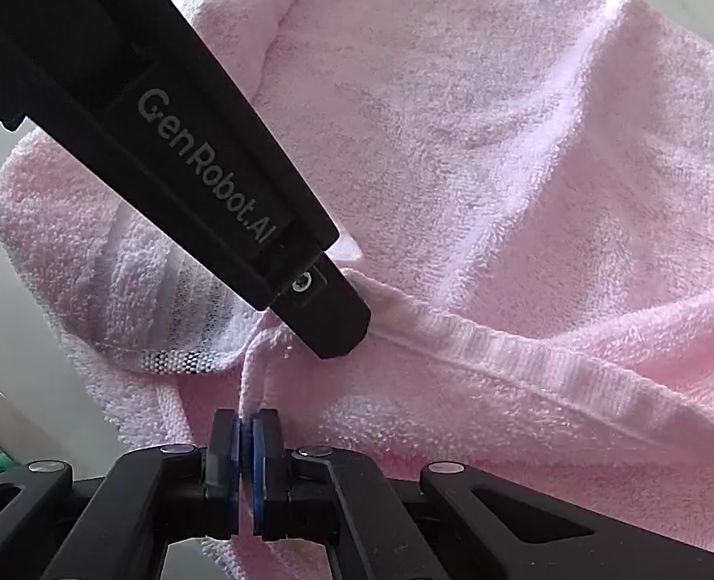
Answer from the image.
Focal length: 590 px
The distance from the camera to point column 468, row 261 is 20.1 cm.
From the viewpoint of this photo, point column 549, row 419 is 13.9 cm away.
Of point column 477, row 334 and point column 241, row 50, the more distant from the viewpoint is point column 241, row 50.
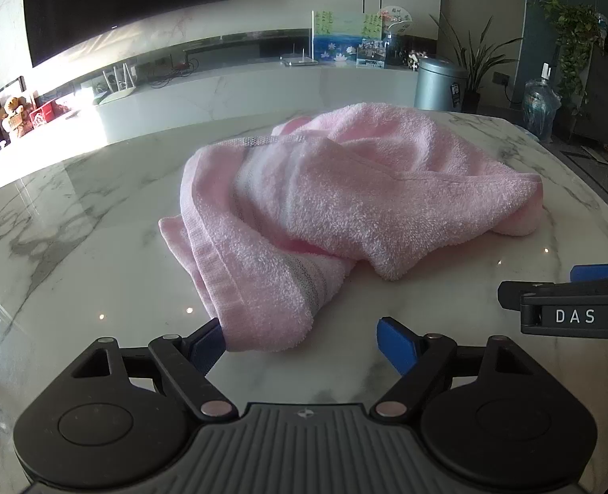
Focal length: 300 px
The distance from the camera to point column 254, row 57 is 142.6 cm.
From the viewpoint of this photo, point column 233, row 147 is 20.5 cm away.
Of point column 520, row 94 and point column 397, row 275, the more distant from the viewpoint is point column 520, row 94.
